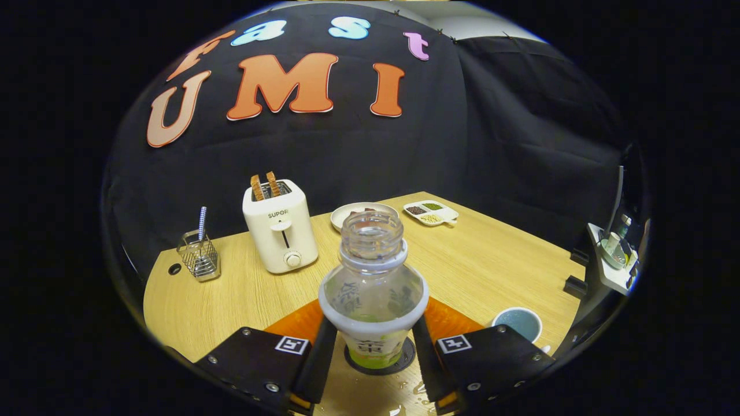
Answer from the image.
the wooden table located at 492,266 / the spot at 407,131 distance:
62.4cm
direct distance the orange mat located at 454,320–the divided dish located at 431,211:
51.7cm
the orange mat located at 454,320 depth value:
9.1cm
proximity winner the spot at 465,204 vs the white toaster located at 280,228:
the white toaster located at 280,228
